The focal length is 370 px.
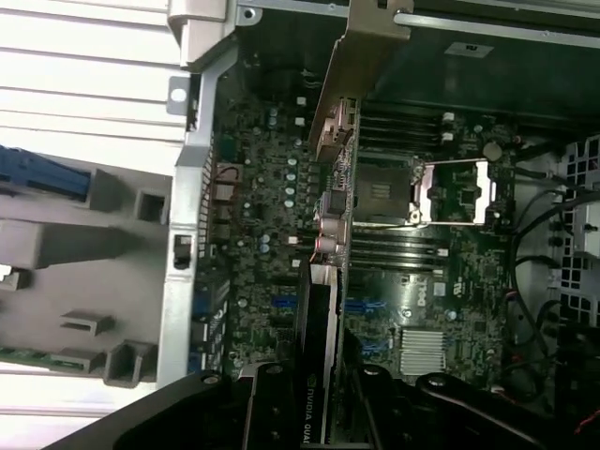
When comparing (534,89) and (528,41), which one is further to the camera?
(534,89)

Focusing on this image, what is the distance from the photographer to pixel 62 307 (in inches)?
14.25

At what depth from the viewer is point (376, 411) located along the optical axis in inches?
3.35

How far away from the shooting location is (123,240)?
1.213 feet

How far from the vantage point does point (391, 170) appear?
371 millimetres

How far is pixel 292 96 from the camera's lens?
361 millimetres

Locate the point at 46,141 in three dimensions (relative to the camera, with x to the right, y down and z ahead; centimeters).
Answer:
(-25.9, -9.0, 37.4)

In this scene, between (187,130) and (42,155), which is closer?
(187,130)

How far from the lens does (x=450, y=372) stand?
1.220ft

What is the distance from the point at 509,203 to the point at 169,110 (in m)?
0.339

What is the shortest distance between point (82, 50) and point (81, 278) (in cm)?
23.5

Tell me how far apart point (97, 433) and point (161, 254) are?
314mm

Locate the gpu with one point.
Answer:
[331, 188]

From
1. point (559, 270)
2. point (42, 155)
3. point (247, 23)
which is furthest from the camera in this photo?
point (559, 270)

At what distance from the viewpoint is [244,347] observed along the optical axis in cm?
36.0

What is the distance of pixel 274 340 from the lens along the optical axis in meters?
0.361

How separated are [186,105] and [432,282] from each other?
0.930 ft

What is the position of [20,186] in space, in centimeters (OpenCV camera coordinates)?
(-19.1, -3.0, 25.0)

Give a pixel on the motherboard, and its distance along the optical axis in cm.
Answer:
(272, 188), 36.5 cm
